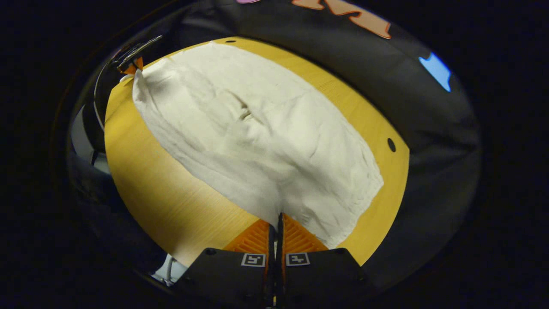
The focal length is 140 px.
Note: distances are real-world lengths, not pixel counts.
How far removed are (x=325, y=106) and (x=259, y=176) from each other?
0.224 meters

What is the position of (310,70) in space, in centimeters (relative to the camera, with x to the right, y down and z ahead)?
(10.7, -30.4, 33.1)

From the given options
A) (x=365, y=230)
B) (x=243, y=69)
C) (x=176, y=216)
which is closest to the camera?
(x=176, y=216)

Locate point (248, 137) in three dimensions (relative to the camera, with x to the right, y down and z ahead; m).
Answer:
(-0.040, -0.034, 0.199)

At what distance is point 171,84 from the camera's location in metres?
0.206

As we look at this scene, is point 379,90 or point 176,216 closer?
point 176,216

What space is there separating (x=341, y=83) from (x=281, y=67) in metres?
0.202

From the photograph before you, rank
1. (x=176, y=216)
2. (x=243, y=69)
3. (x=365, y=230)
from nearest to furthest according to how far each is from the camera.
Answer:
1. (x=176, y=216)
2. (x=365, y=230)
3. (x=243, y=69)

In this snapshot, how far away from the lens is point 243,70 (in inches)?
10.40

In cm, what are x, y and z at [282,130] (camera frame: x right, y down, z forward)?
(1.2, -5.1, 22.1)

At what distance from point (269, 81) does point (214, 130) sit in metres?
0.183

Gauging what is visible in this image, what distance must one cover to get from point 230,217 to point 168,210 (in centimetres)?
10.2

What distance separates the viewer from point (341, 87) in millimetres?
332

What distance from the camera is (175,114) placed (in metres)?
0.186

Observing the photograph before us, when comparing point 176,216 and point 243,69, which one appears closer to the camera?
point 176,216

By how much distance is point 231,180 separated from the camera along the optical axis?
0.179m

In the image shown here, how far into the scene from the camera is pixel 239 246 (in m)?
0.077

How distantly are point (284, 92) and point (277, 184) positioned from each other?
8.32 inches

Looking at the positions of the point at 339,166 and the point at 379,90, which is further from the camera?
the point at 379,90

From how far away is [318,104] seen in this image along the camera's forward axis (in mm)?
270

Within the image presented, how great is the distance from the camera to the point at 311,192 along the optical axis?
197 millimetres

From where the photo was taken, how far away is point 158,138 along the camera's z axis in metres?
0.169

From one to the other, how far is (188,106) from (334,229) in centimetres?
35.2
